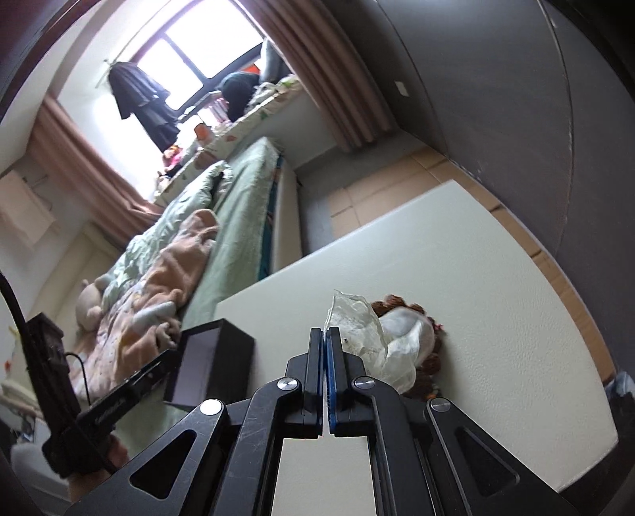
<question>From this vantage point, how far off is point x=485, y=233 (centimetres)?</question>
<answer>21.0 cm.</answer>
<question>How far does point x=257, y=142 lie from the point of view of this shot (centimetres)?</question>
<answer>134.7 cm.</answer>
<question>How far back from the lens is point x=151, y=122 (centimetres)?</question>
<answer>140.7 cm.</answer>
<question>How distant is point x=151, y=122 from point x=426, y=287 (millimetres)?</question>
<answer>2333 mm.</answer>
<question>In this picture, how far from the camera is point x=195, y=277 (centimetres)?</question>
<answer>52.1 cm.</answer>
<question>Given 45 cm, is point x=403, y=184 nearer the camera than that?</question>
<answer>Nope.</answer>
